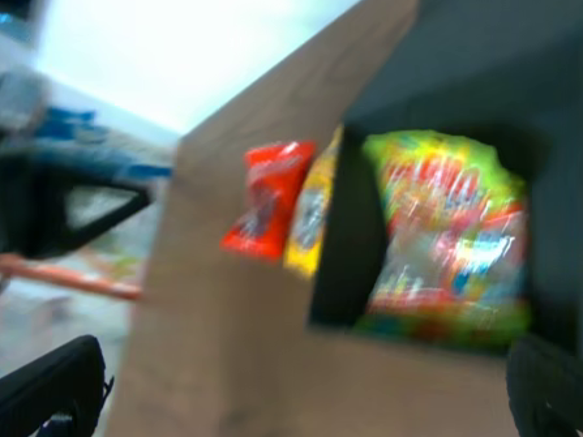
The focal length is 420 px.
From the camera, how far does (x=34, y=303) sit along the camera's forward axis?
88.8cm

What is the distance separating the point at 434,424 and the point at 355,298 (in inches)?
4.22

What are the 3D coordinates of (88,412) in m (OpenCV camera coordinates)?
(-0.043, 0.041, 0.090)

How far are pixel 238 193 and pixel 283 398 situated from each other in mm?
345

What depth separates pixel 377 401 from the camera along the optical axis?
346mm

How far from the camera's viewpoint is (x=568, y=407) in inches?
2.92

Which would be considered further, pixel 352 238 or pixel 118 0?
pixel 118 0

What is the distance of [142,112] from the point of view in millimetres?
1027

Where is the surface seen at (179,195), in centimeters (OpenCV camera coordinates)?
(-25.0, -5.3, 94.9)

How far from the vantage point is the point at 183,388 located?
2.130 ft

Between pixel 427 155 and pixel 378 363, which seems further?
pixel 378 363

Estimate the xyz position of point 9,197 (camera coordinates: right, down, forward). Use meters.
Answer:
(-0.178, -0.013, 0.269)

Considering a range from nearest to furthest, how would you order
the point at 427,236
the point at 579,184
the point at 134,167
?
the point at 579,184 < the point at 427,236 < the point at 134,167

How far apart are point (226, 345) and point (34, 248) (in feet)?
1.120

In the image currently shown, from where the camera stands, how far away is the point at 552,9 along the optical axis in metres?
0.231

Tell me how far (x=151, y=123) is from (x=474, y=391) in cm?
98.4

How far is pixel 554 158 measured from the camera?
0.917 feet

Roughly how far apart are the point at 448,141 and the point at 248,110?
1.657 feet

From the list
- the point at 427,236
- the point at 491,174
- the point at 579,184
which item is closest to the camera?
the point at 579,184

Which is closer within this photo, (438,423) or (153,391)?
(438,423)

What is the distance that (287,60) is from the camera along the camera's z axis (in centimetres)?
68.8

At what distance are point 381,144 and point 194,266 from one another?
0.483 m

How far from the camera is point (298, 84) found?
2.077 feet
